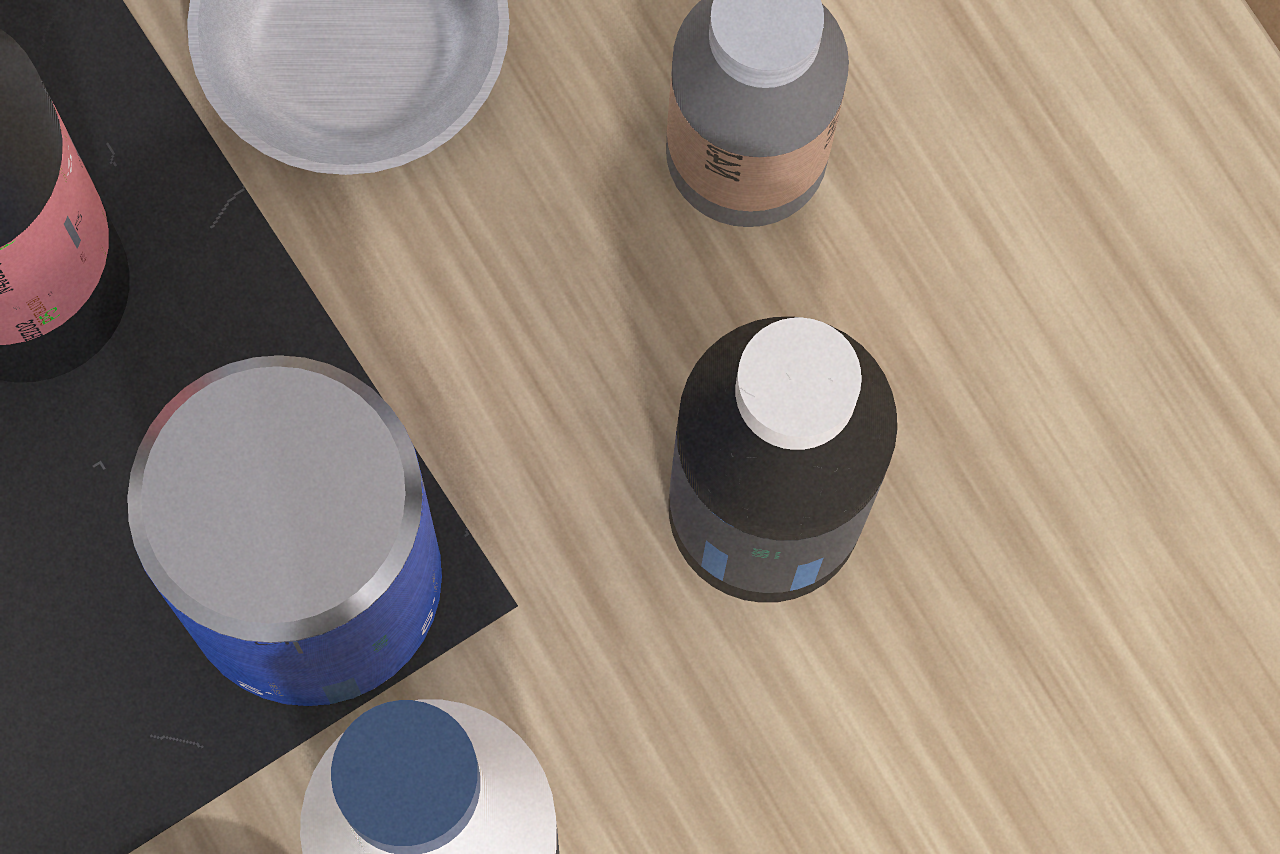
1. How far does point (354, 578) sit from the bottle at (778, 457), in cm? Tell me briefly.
approx 10.9 cm
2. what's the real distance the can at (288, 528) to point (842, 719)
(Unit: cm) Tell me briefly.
Roughly 18.7 cm in a straight line.
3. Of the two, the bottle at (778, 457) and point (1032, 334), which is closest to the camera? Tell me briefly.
Going with the bottle at (778, 457).
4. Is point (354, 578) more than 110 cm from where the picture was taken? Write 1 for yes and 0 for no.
0
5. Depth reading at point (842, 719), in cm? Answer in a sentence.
The camera is 84.5 cm from point (842, 719).
